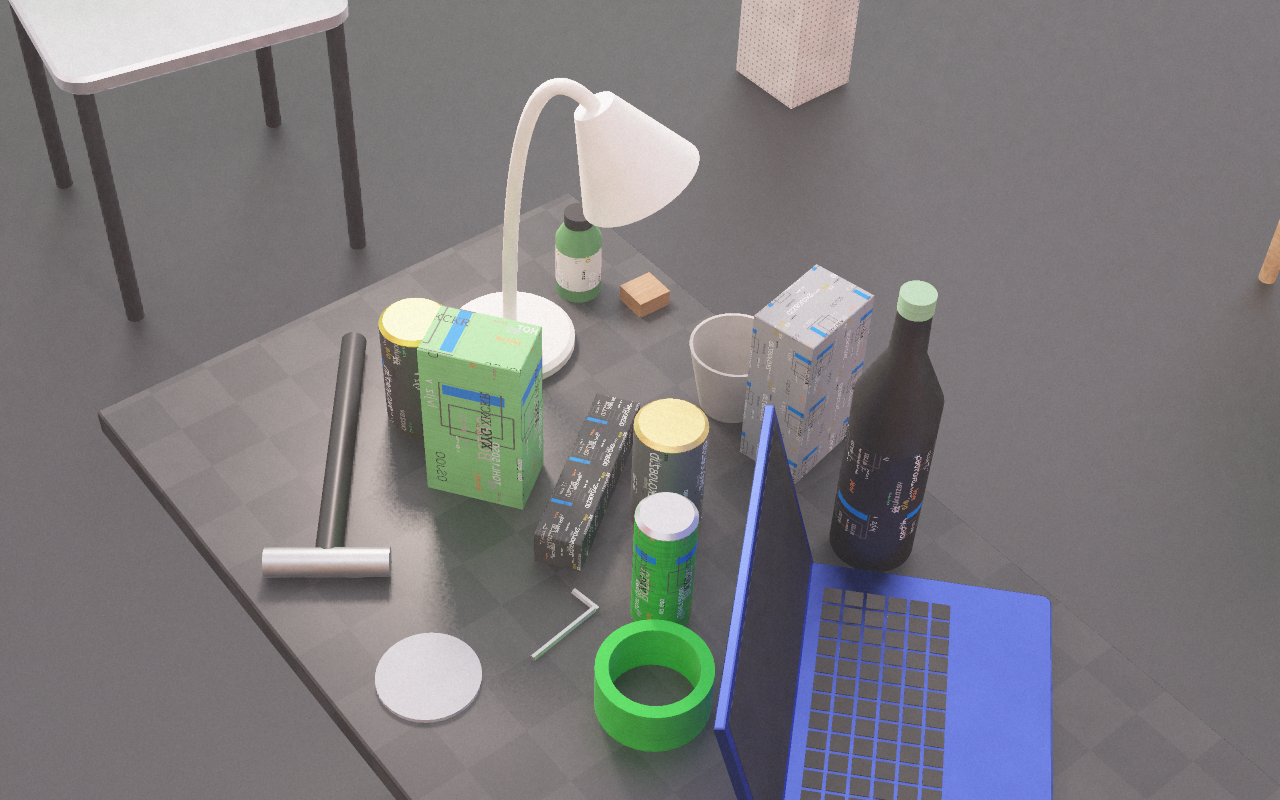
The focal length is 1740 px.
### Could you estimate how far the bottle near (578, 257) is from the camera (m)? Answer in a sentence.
The bottle near (578, 257) is at a depth of 1.76 meters.

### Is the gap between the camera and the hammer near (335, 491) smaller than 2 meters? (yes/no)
yes

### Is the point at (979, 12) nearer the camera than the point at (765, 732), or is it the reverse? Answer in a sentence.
Of the point at (979, 12) and the point at (765, 732), the one in front from the camera's view is the point at (765, 732).

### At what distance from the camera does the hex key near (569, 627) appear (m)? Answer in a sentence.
From the lens, the hex key near (569, 627) is about 1.50 meters away.

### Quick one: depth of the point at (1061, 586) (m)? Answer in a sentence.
Measured from the camera, the point at (1061, 586) is 2.43 meters away.

